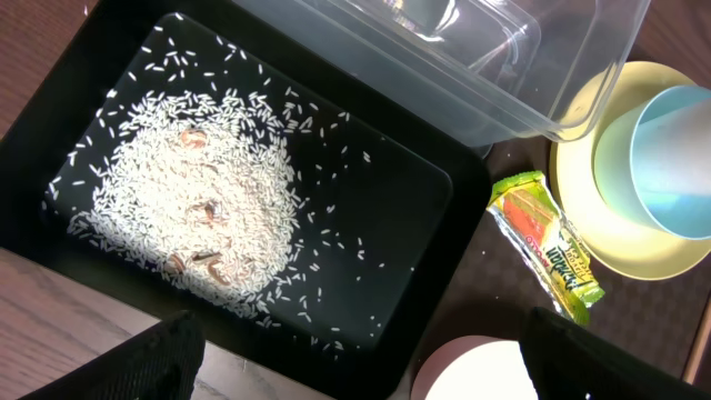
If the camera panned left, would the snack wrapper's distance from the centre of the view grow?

yes

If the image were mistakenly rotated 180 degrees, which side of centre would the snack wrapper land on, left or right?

left

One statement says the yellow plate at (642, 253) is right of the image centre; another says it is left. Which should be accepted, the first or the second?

the first

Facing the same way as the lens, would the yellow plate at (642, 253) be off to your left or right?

right

